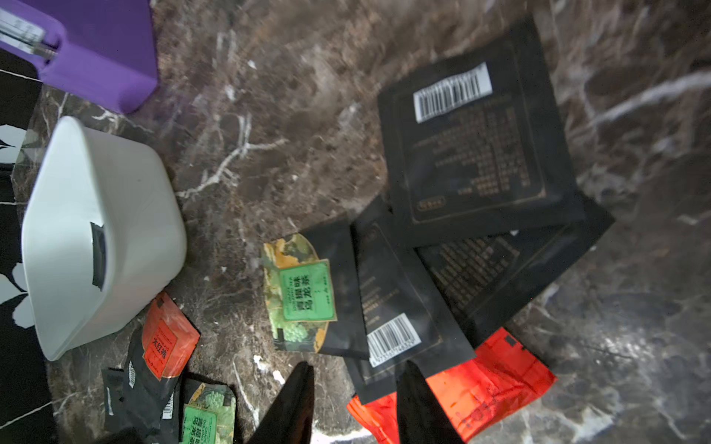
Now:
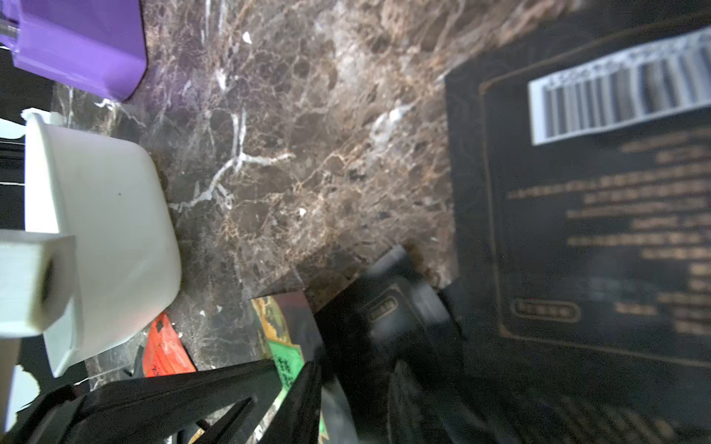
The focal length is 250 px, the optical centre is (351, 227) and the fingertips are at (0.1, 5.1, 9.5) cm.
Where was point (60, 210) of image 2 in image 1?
[98, 187]
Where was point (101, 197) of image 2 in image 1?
[127, 181]
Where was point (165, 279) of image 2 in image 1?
[175, 250]
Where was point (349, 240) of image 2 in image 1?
[328, 189]
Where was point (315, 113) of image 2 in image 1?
[303, 111]
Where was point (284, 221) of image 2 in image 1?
[281, 186]
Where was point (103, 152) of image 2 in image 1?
[125, 148]
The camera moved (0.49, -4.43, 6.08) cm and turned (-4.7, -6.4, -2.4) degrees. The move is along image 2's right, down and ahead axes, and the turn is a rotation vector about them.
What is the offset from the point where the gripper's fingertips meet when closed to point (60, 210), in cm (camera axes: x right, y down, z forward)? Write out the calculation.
Match in image 1: (98, 187)
Lens distortion: small
Corrected for the turn = (98, 187) rotated by (4.7, 6.4, 2.4) degrees = (147, 161)
Parallax in x = 147 - 60 = 87 px
Pixels from centre = 147 - 351 = -204 px
Depth = (focal length * move right - pixels from centre * move ahead) / parallax = (250 * 0.49 - (-204) * 6.08) / 87 = (122.5 - (-1240.32)) / 87 = 1362.82 / 87 = 15.7 cm
Right of the camera ~ -18.4 cm
Down from the camera ~ -1.0 cm
Offset = (right, down, depth) - fingertips = (-18.4, -1.0, 15.7) - (0.1, 5.1, 9.5) = (-18.5, -6.1, 6.2) cm
If I closed now, would that point be between the fingertips? no
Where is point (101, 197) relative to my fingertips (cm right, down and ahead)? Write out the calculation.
Match in image 1: (127, 181)
Lens distortion: small
Corrected for the turn = (127, 181) rotated by (4.7, 6.4, 2.4) degrees = (172, 156)
Parallax in x = 172 - 101 = 71 px
Pixels from centre = 172 - 351 = -179 px
Depth = (focal length * move right - pixels from centre * move ahead) / parallax = (250 * 0.49 - (-179) * 6.08) / 71 = (122.5 - (-1088.32)) / 71 = 1210.82 / 71 = 17.1 cm
Right of the camera = (x - centre x) * depth / focal length = (101 - 351) * 17.1 / 250 = -17.1 cm
Down from the camera = (y - centre y) * depth / focal length = (197 - 227) * 17.1 / 250 = -2.1 cm
Offset = (right, down, depth) - fingertips = (-17.1, -2.1, 17.1) - (0.1, 5.1, 9.5) = (-17.2, -7.2, 7.6) cm
If I closed now, would that point be between the fingertips? no
